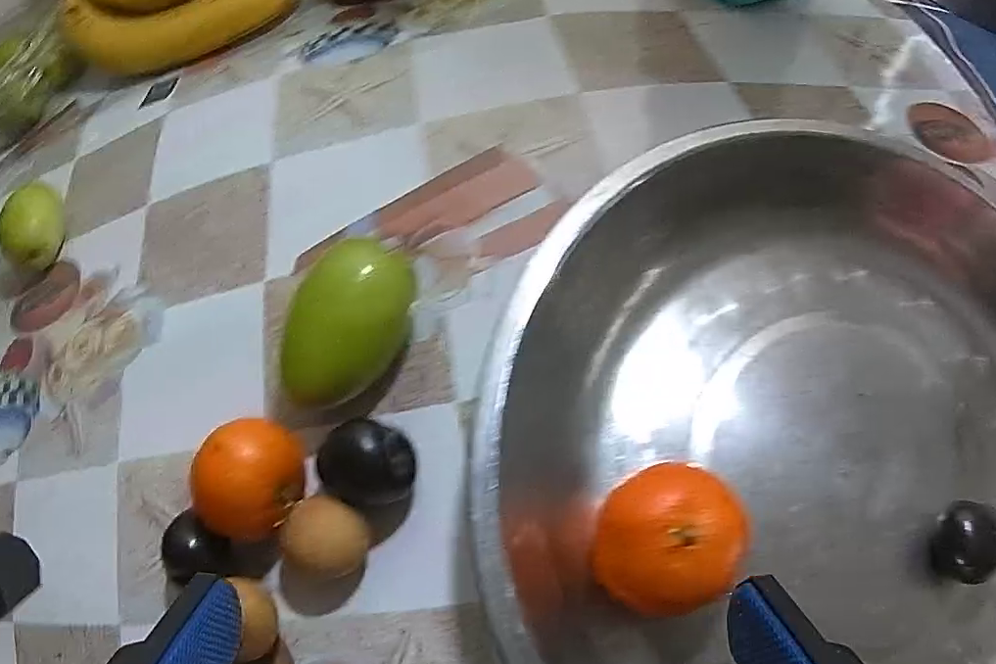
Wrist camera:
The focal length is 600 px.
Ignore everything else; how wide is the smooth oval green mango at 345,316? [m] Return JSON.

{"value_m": 0.039}

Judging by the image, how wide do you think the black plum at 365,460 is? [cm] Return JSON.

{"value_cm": 3.0}

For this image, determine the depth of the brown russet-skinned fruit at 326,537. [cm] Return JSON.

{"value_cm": 15.9}

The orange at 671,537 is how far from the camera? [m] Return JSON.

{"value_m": 0.135}

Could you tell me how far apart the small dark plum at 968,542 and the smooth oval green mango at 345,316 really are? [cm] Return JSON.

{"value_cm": 19.9}

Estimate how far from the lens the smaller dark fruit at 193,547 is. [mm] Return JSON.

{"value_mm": 162}

